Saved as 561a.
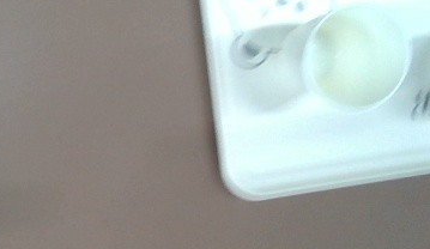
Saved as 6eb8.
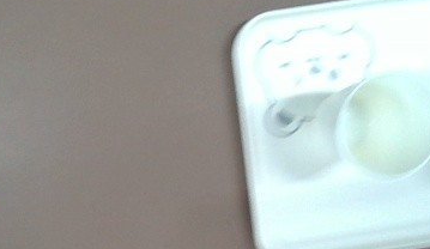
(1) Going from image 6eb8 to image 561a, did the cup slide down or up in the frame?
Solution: Up
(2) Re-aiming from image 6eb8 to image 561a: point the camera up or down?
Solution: Down
